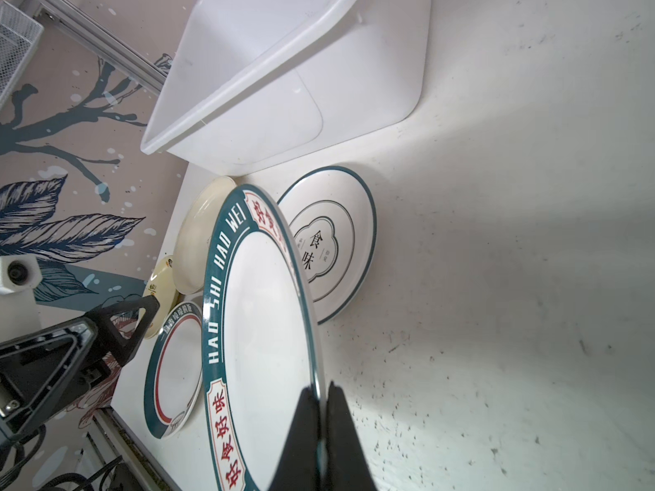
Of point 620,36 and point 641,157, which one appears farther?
point 620,36

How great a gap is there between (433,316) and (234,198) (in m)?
0.172

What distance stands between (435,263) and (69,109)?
0.790m

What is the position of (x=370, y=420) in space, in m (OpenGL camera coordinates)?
(0.035, -0.135, -0.232)

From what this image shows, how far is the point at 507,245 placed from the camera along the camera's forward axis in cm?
20.7

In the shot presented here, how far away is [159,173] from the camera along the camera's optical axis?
0.716 m

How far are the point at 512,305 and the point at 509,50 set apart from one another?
0.705 ft

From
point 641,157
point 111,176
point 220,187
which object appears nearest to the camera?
point 641,157

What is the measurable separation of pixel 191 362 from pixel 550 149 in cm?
48.4

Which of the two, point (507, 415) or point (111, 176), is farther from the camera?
point (111, 176)

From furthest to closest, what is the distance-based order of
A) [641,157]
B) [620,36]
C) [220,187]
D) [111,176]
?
[111,176] → [220,187] → [620,36] → [641,157]

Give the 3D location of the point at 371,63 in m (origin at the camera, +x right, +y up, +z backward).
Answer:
(0.037, 0.143, -0.232)

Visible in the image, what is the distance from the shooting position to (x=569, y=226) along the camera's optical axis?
189mm

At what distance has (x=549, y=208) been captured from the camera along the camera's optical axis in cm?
19.8

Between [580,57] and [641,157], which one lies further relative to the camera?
[580,57]

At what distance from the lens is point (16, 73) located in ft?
1.472

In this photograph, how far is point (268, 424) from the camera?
0.502 feet

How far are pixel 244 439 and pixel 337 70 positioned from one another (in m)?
0.267

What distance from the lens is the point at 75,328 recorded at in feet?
0.690

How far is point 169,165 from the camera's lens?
73.7 centimetres

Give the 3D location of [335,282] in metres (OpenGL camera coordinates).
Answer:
(0.009, -0.036, -0.293)

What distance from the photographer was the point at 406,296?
244 millimetres

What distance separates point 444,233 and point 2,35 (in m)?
0.784
